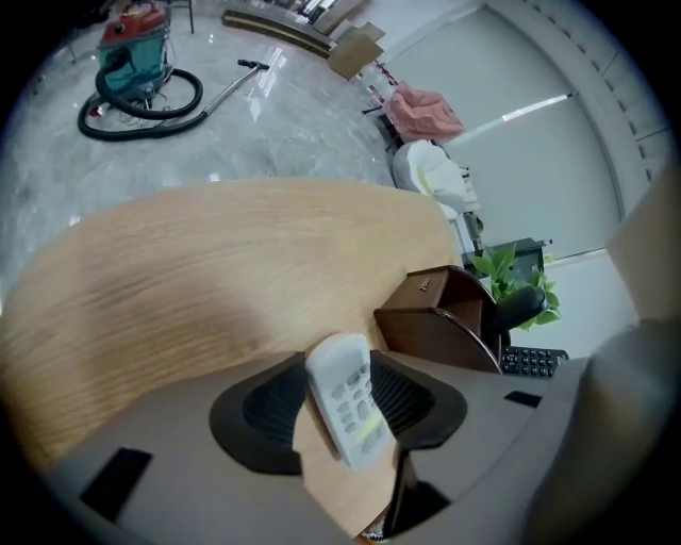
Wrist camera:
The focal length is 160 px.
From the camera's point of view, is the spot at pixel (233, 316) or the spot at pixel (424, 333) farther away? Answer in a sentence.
The spot at pixel (424, 333) is farther.
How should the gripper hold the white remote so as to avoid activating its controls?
Grip its side edges gently
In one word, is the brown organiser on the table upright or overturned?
Upright
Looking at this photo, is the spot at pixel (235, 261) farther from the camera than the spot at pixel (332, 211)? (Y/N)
N
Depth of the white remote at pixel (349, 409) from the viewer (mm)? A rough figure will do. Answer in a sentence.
The camera is 103 millimetres from the white remote at pixel (349, 409).
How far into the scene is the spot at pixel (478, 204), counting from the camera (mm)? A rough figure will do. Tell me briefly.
Around 1451 millimetres.
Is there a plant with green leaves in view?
Yes, a plant with green leaves is visible on the right side.
